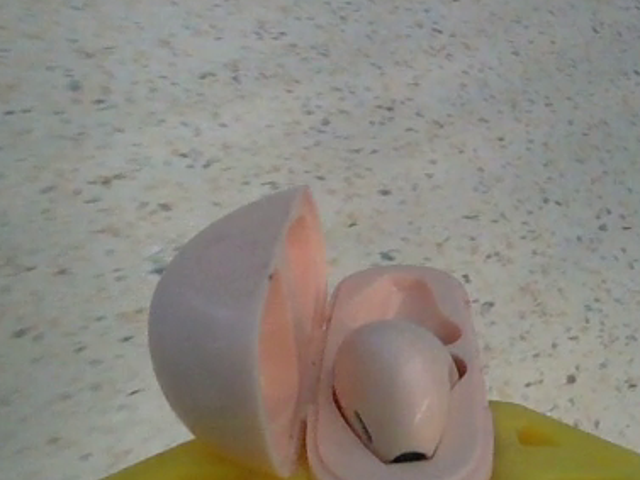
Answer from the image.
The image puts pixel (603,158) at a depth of 27.7 cm.
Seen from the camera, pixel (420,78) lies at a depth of 27.1 cm.
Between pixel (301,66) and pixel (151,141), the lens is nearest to pixel (151,141).
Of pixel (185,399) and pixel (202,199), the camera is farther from pixel (202,199).
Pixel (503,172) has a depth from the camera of 25.7 cm.
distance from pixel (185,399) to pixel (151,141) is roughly 16.7 cm
